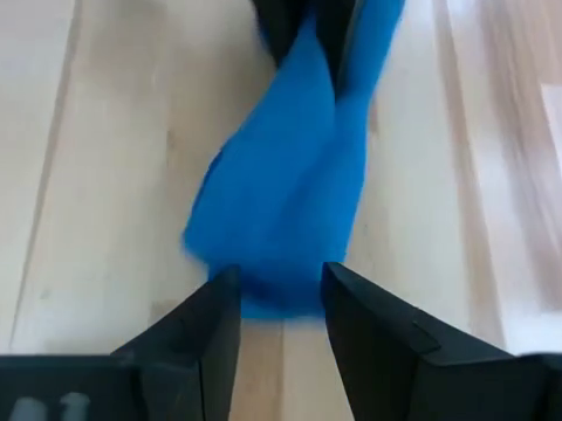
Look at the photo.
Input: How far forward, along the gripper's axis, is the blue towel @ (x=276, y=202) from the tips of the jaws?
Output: 0.019 m
